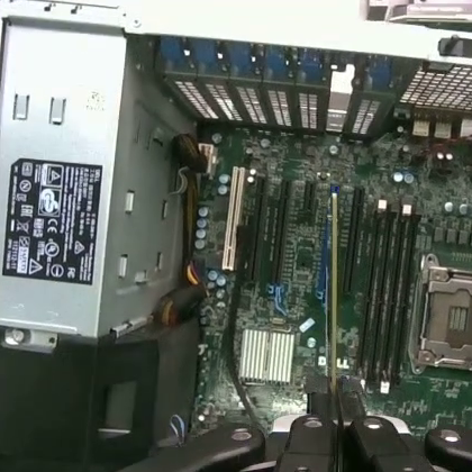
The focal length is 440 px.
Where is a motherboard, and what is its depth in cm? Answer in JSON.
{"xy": [395, 263], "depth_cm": 37.4}
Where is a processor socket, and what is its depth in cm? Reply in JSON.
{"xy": [456, 330], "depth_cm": 37.3}
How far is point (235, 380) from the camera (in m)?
0.376
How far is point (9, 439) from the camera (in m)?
0.239
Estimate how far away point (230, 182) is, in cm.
37.7
